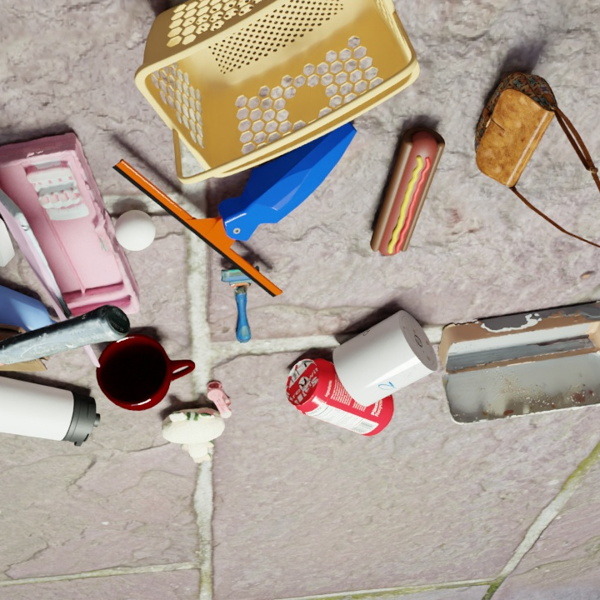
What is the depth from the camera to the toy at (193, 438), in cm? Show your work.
Edge pixels: (161, 428), (224, 428)
Real size across the line of sight ≈ 8.6 cm
Size in the image = 224 − 161 = 63 px
Focal length ≈ 760 px
Depth = focal length × real size ÷ size in the image = 760 × 8.6 ÷ 63 = 103.7 cm
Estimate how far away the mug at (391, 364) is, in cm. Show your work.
Edge pixels: (340, 383), (426, 334)
Real size across the line of sight ≈ 12.2 cm
Size in the image = √((426 − 340)² + (383 − 334)²) = 99 px
Depth = focal length × real size ÷ size in the image = 760 × 12.2 ÷ 99 = 93.7 cm
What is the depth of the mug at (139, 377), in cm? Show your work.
Edge pixels: (108, 398), (162, 346)
Real size across the line of sight ≈ 9.1 cm
Size in the image = √((162 − 108)² + (398 − 346)²) = 75 px
Depth = focal length × real size ÷ size in the image = 760 × 9.1 ÷ 75 = 92.2 cm
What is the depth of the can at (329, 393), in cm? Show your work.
Edge pixels: (288, 373), (389, 423)
Real size across the line of sight ≈ 14.7 cm
Size in the image = √((389 − 288)² + (423 − 373)²) = 113 px
Depth = focal length × real size ÷ size in the image = 760 × 14.7 ÷ 113 = 98.9 cm
